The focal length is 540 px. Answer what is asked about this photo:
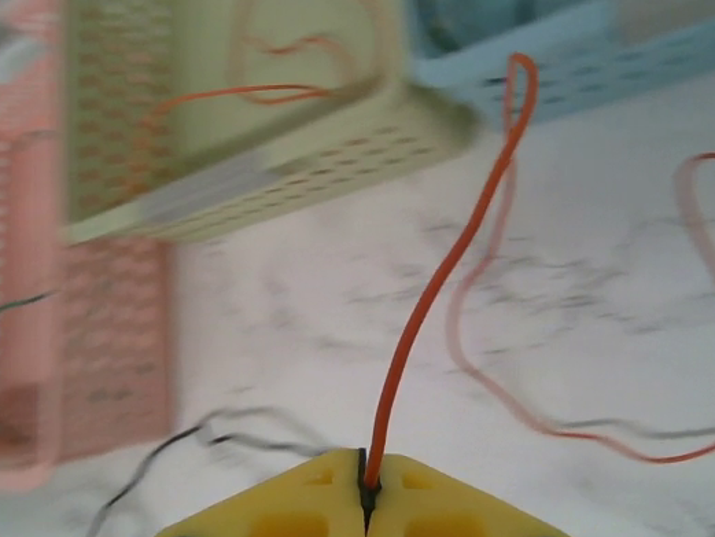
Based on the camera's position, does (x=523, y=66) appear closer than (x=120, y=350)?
Yes

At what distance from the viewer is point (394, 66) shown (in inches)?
7.26

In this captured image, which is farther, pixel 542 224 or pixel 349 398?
pixel 349 398

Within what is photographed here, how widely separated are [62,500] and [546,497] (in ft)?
1.12

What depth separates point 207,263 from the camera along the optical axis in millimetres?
341

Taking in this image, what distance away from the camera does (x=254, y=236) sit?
0.32 meters

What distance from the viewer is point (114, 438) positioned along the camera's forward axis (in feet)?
0.97

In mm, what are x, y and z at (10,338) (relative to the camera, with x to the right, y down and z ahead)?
(-284, 57, 442)

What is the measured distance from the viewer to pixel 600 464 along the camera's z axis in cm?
20.8

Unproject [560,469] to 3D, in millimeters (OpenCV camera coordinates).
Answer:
(82, 81, 215)

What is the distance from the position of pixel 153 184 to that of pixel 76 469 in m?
0.21

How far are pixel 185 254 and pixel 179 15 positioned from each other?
0.17 m

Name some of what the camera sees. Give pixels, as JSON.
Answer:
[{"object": "orange-red wire", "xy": [431, 294]}, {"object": "blue basket", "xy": [611, 51]}]

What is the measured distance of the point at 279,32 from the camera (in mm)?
332

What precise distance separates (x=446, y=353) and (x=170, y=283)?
0.641 feet

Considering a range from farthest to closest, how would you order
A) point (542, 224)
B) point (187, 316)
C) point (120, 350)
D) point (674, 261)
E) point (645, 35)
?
1. point (187, 316)
2. point (120, 350)
3. point (542, 224)
4. point (674, 261)
5. point (645, 35)

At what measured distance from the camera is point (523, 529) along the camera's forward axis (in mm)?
65

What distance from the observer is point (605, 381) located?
21.1cm
